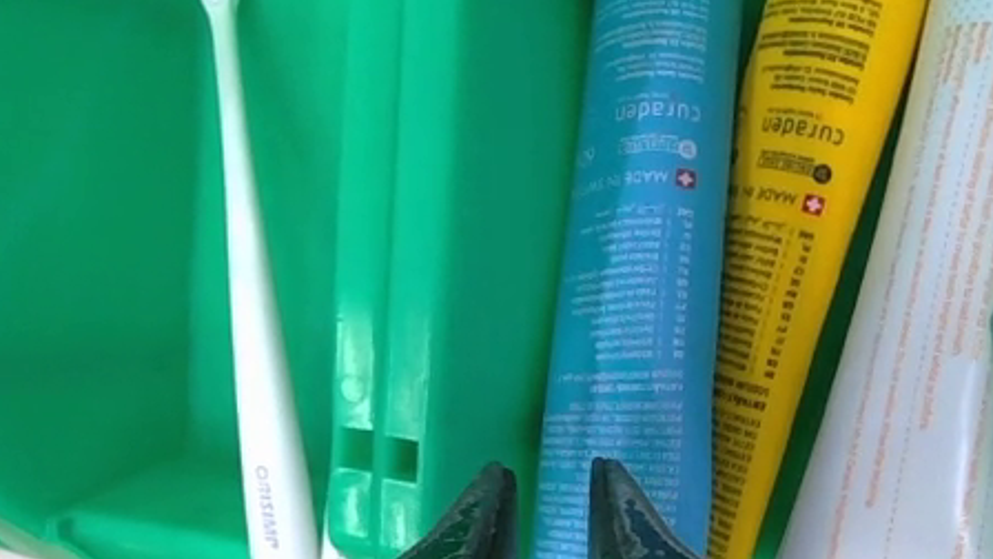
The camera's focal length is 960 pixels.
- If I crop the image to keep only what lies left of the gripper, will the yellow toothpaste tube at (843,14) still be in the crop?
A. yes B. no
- B
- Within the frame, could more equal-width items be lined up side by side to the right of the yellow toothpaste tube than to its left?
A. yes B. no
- B
